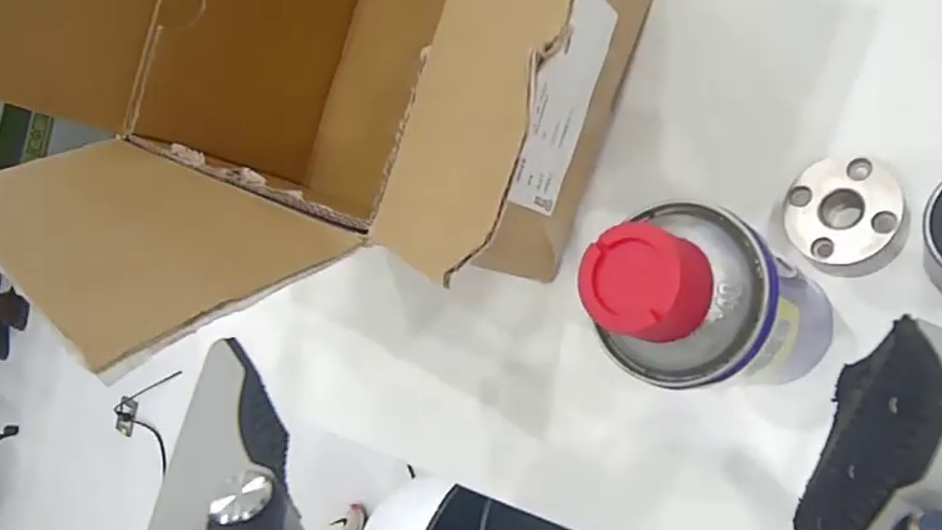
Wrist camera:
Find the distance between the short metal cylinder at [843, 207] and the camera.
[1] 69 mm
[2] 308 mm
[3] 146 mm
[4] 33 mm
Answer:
2
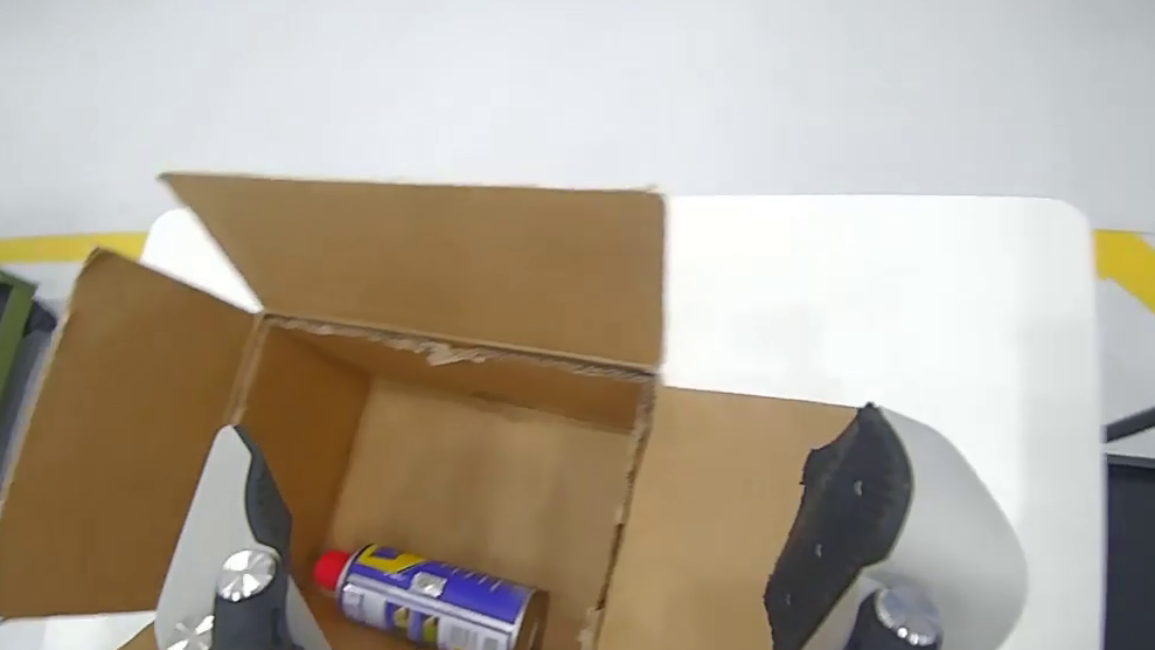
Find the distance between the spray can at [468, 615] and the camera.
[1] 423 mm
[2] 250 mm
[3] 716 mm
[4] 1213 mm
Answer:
1
